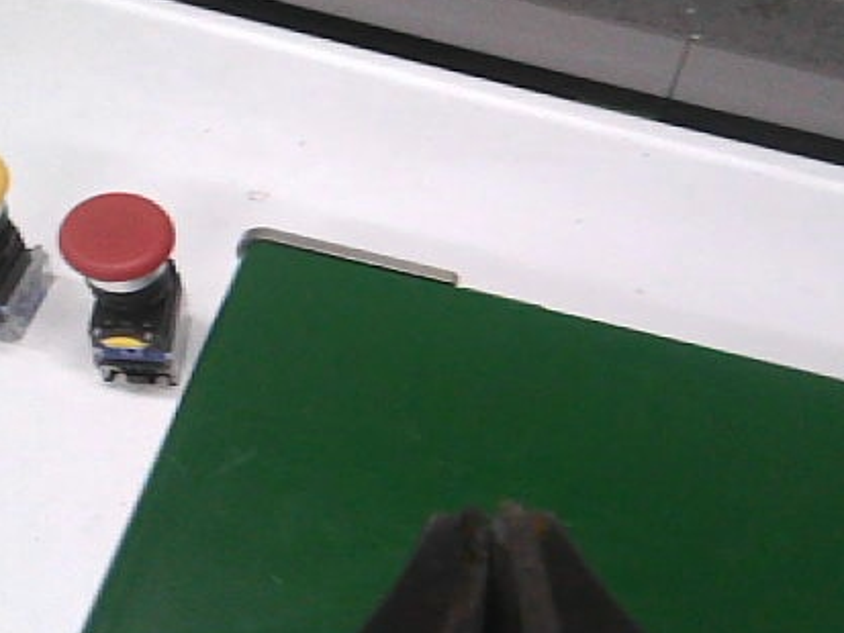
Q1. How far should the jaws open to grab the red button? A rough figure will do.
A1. About 37mm

